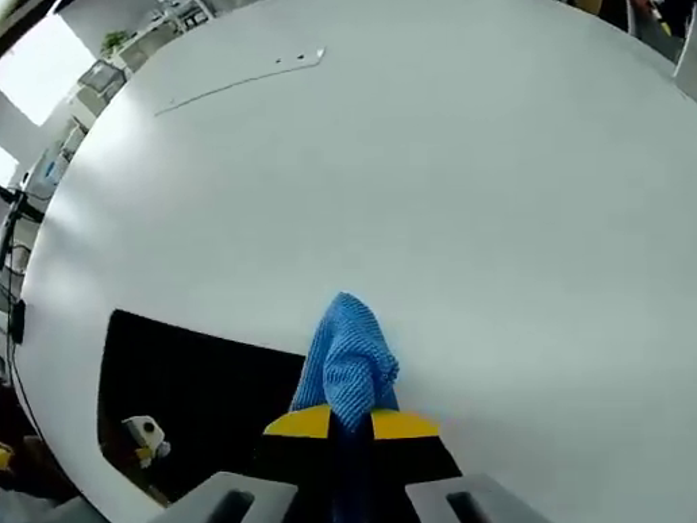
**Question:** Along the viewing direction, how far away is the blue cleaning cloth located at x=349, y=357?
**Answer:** approximately 4.1 inches

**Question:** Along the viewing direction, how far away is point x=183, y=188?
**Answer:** approximately 9.5 inches

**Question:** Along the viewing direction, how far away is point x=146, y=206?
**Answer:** approximately 9.7 inches

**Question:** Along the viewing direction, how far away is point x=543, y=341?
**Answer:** approximately 5.3 inches

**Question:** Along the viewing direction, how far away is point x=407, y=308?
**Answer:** approximately 6.2 inches

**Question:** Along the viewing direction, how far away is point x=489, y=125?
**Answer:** approximately 8.0 inches

